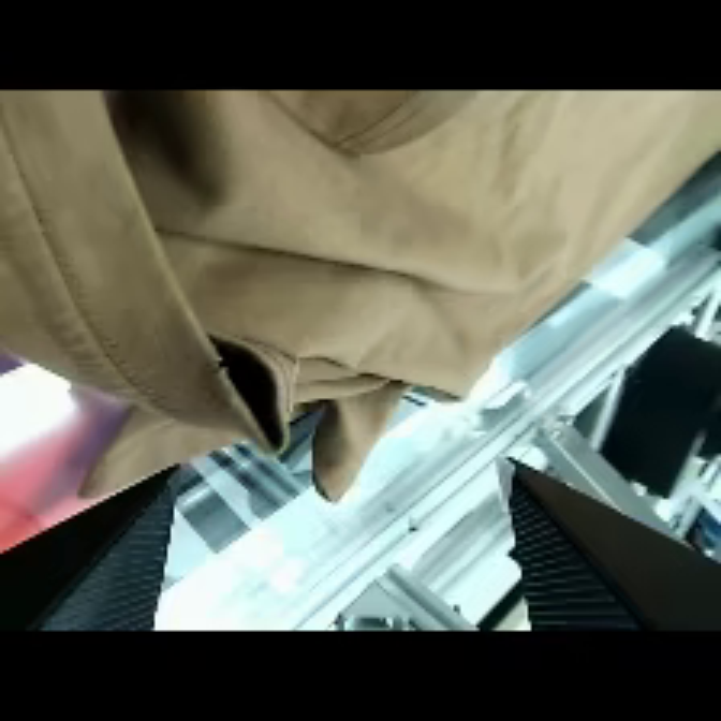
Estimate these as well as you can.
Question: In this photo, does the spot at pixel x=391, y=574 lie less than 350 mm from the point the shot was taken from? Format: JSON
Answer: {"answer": false}

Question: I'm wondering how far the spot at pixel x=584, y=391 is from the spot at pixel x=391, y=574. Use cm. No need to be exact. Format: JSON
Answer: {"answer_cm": 23}

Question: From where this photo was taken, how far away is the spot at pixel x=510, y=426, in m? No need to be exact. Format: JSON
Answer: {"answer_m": 0.54}

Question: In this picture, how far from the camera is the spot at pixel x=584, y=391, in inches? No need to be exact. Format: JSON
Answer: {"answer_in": 23}

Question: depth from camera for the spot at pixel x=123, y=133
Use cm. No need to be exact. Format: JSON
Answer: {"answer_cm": 20}

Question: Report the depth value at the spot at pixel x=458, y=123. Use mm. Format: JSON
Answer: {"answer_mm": 319}

